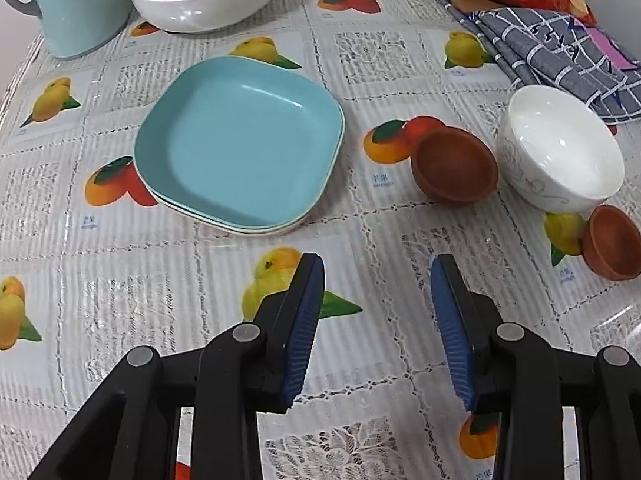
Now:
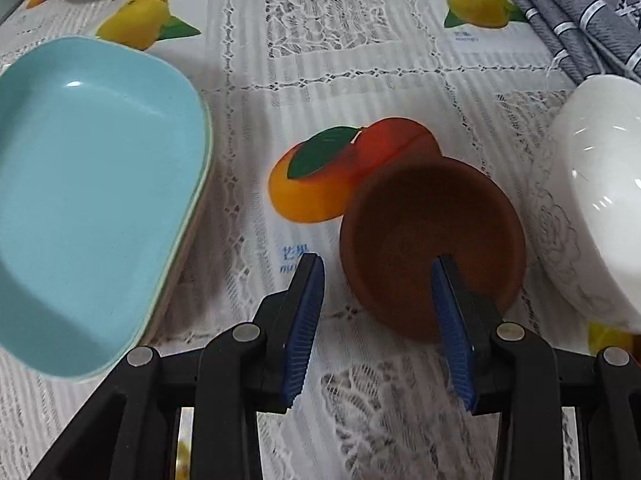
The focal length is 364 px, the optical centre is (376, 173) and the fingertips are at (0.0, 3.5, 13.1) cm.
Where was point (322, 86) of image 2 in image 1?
[381, 100]
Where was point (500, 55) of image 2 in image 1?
[479, 83]
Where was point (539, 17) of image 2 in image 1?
[503, 59]
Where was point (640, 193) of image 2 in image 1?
[564, 149]
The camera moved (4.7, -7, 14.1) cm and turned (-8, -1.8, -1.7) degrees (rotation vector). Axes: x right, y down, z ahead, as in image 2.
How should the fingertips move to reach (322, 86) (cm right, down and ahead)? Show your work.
In image 1: (381, 100)
Lens distortion: small
Corrected for the turn = (381, 100) rotated by (8, 1.8, 1.7) degrees = (396, 46)
Parallax in x = 396 − 322 = 74 px
Pixels from centre = 396 − 376 = 20 px
Depth = (focal length × move right − pixels from centre × move ahead) / parallax = (364 × 4.7 − 20 × 14.1) / 74 = (1710.8 − 282) / 74 = 1428.8 / 74 = 19.3 cm
Right of the camera ≈ -3.0 cm
Down from the camera ≈ -4.7 cm
From the fingertips = (right, down, depth) − fingertips = (-3.0, -4.7, 19.3) − (0.0, 3.5, 13.1) = (-3.0, -8.2, 6.2) cm
Would the fingertips close on that exact spot? no
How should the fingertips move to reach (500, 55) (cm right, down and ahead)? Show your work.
In image 1: (479, 83)
Lens distortion: too large to triangulate
Depth by eye ≈ 22.0 cm
Right of the camera ≈ 8.1 cm
Down from the camera ≈ -7.8 cm
From the fingertips = (right, down, depth) − fingertips = (8.1, -7.8, 22.0) − (0.0, 3.5, 13.1) = (8.1, -11.3, 8.9) cm
Would the fingertips close on that exact spot? no
